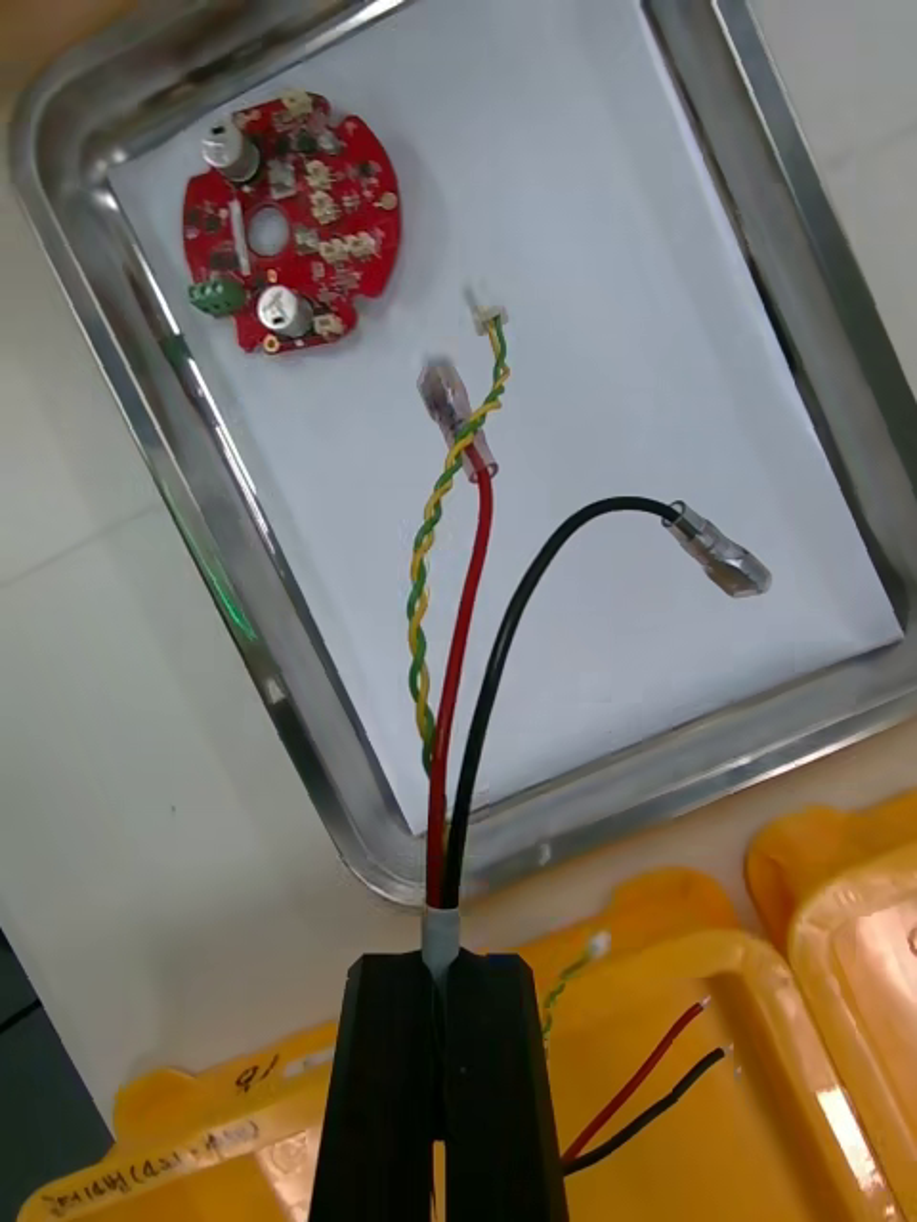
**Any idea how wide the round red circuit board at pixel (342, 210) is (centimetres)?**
For the round red circuit board at pixel (342, 210), the width is 8.8 centimetres.

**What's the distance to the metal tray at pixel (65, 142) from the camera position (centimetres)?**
The metal tray at pixel (65, 142) has a depth from the camera of 28.3 centimetres.

